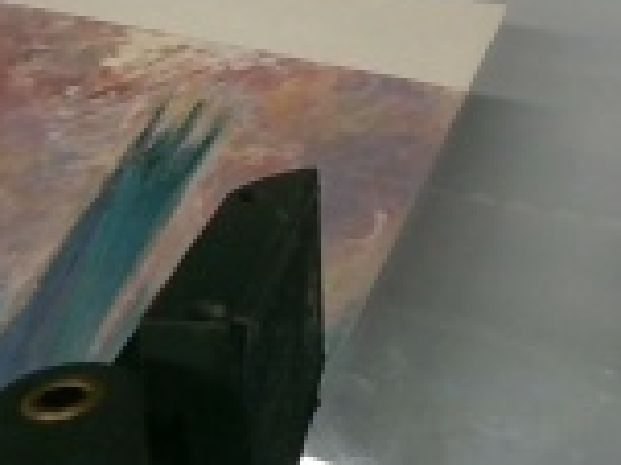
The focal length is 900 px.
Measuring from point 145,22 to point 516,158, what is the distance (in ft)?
0.267

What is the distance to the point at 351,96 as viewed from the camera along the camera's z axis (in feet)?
0.531

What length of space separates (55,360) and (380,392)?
55 millimetres

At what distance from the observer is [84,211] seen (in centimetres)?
16.5

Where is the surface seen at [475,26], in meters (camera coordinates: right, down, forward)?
(0.031, -0.038, 0.163)

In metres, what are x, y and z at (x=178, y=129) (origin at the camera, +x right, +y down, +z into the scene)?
(-0.023, -0.019, 0.170)

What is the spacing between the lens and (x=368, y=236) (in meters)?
0.144

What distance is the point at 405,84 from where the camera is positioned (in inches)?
6.30

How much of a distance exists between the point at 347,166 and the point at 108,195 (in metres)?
0.043

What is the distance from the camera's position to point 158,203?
0.528 feet

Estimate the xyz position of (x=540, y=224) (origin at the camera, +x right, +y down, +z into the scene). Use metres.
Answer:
(0.045, -0.002, 0.170)

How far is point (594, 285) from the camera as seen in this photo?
0.161 meters

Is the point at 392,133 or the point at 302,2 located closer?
the point at 392,133

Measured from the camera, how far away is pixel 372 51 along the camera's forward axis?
167 millimetres

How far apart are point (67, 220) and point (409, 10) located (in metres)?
0.073

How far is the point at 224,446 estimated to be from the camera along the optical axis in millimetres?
69

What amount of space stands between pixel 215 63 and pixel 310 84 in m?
0.022

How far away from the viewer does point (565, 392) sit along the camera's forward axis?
0.504 ft

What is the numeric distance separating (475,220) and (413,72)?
3.3 centimetres
